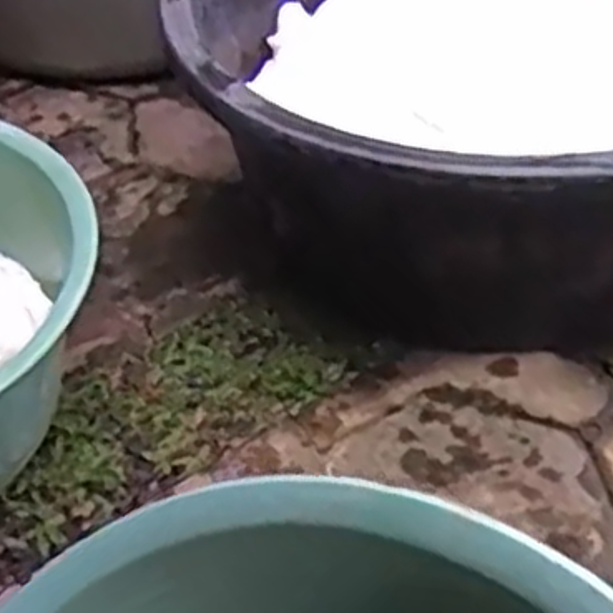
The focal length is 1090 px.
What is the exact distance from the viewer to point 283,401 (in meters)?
0.828

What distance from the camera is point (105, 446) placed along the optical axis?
0.799 m

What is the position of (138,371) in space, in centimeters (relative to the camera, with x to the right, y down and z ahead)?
(-13.1, 5.1, 84.6)

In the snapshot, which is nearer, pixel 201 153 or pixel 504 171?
pixel 504 171

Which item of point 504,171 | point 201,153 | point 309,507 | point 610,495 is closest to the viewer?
point 309,507

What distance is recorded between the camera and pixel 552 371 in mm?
854

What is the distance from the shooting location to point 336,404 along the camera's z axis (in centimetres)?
82.4

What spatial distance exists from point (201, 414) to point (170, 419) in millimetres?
24

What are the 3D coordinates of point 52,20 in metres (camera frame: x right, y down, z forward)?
(-0.277, -0.310, 1.177)

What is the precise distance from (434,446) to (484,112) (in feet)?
0.899

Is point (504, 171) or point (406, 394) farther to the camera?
point (406, 394)

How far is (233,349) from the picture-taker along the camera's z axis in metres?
0.873

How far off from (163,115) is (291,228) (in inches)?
10.38

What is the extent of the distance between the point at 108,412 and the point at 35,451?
68 mm

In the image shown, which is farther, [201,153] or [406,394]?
[201,153]

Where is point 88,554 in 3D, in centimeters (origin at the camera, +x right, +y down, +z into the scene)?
(-8.8, 10.0, 43.5)

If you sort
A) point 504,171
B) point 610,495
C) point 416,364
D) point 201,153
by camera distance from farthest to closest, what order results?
point 201,153
point 416,364
point 610,495
point 504,171

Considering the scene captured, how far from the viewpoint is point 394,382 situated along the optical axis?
2.752ft

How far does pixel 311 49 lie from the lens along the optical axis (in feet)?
2.983

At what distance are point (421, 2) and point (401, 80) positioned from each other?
0.209 feet

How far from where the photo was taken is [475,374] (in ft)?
2.783

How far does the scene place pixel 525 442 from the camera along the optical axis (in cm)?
80.1

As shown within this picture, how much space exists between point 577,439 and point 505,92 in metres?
0.279
